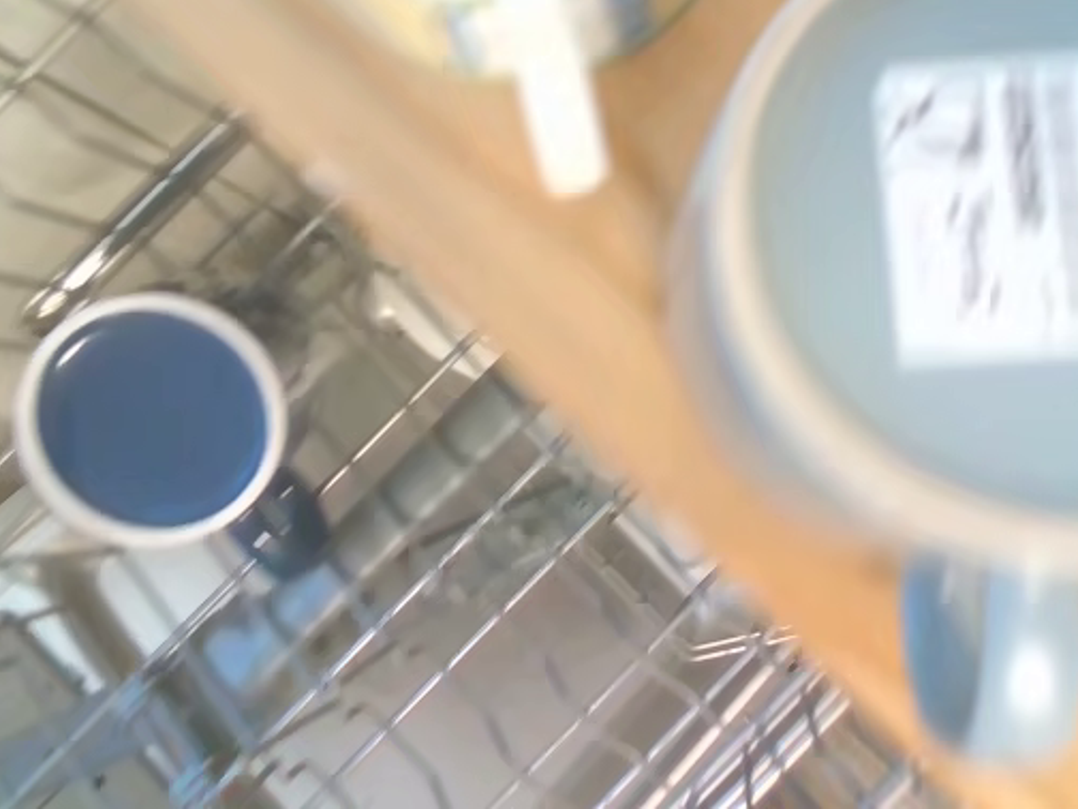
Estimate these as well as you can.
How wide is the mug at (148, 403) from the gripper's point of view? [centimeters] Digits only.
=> 8.7
